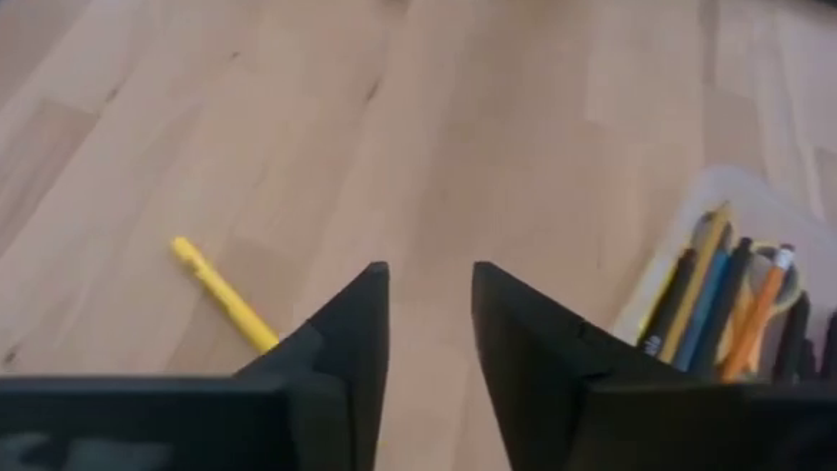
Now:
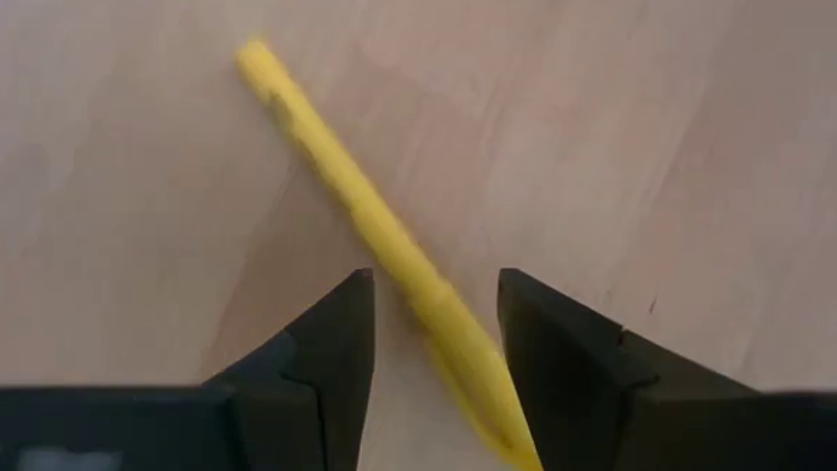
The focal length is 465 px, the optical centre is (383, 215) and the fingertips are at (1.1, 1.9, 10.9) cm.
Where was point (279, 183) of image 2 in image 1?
[192, 305]
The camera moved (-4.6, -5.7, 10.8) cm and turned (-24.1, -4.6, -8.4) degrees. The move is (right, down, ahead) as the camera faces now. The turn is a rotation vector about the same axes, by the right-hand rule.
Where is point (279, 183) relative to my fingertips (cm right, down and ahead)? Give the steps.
Match in image 1: (192, 305)
Lens distortion: small
Without the rotation = (192, 305) rotated by (24.1, 4.6, 8.4) degrees = (235, 81)
Shift in y = 81 - 183 = -102 px
Pixels from centre = 81 - 215 = -134 px
Depth = (focal length * move down - pixels from centre * move ahead) / shift = (465 * (-5.7) - (-134) * 10.8) / (-102) = (-2650.5 - (-1447.2)) / (-102) = -1203.3 / (-102) = 11.8 cm
Right of the camera = (x - centre x) * depth / focal length = (279 - 383) * 11.8 / 465 = -2.6 cm
Down from the camera = (y - centre y) * depth / focal length = (183 - 215) * 11.8 / 465 = -0.8 cm
Offset = (right, down, depth) - fingertips = (-2.6, -0.8, 11.8) - (1.1, 1.9, 10.9) = (-3.7, -2.7, 0.9) cm
Would the fingertips close on that exact spot? no
